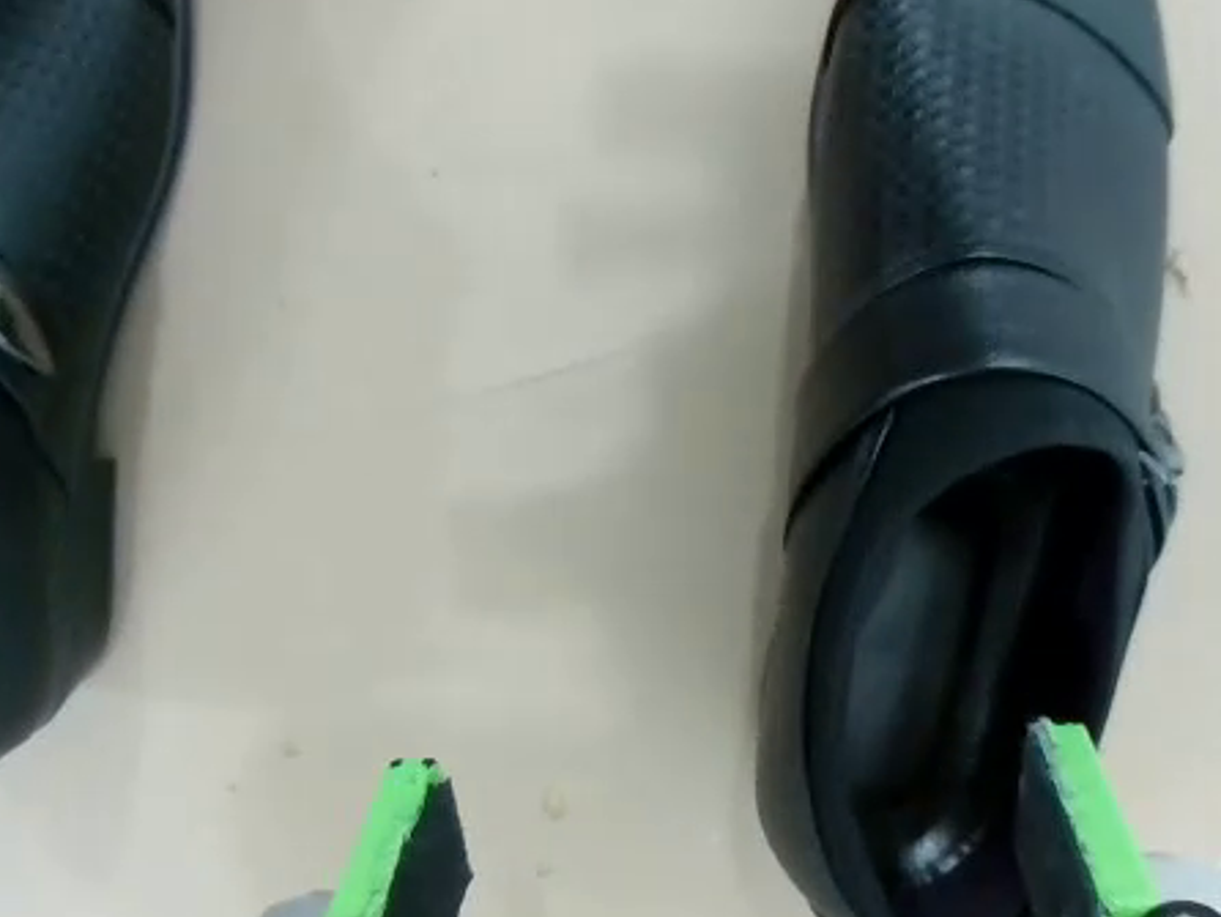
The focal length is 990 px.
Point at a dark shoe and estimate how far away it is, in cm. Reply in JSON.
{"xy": [986, 463], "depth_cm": 14.9}
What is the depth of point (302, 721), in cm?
26.1
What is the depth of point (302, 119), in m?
0.216
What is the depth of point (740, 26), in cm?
21.8
